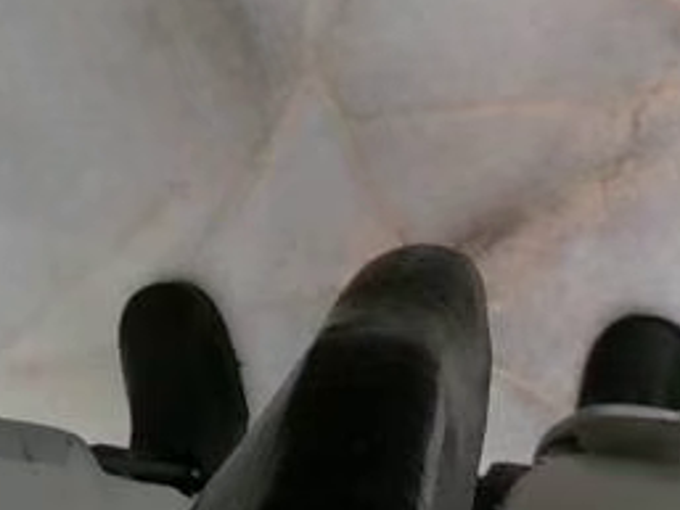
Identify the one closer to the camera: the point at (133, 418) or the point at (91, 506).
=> the point at (91, 506)
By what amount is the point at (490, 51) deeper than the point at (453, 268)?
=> 0.542 m
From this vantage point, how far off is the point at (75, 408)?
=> 0.725 m
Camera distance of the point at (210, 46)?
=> 0.697 m
